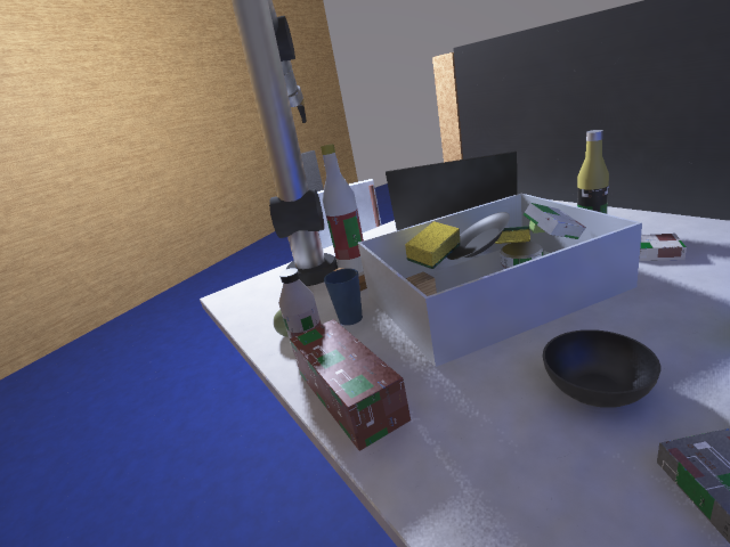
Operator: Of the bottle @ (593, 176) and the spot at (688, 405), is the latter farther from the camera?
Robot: no
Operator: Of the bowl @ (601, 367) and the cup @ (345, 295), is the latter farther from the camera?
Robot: yes
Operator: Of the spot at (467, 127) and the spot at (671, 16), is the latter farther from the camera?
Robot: no
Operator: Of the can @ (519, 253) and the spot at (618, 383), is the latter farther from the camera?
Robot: no
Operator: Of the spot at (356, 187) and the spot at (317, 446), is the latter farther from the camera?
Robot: no
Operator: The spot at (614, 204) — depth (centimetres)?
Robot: Roughly 109.5 cm from the viewpoint.
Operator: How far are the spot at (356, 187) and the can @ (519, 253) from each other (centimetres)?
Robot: Roughly 168.1 cm in a straight line.
